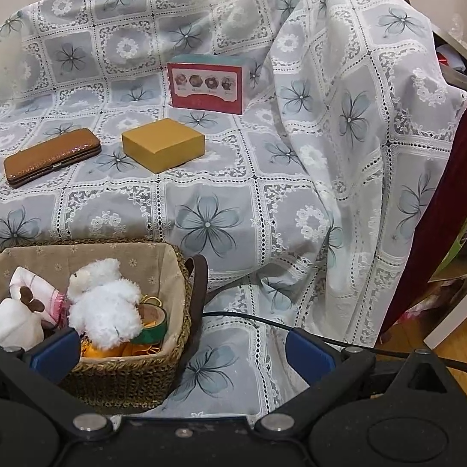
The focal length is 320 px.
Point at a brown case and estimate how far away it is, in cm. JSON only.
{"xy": [28, 164], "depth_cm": 41.9}
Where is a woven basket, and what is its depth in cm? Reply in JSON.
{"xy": [136, 383], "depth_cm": 23.5}
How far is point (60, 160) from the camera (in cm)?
42.6
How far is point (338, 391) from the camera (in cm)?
6.3
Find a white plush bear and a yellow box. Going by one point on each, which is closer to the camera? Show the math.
White plush bear: pixel (103, 313), depth ≈ 26.6 cm
Yellow box: pixel (162, 145), depth ≈ 39.8 cm
Comparison: 26.6 < 39.8
Answer: white plush bear
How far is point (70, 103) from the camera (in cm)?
61.4
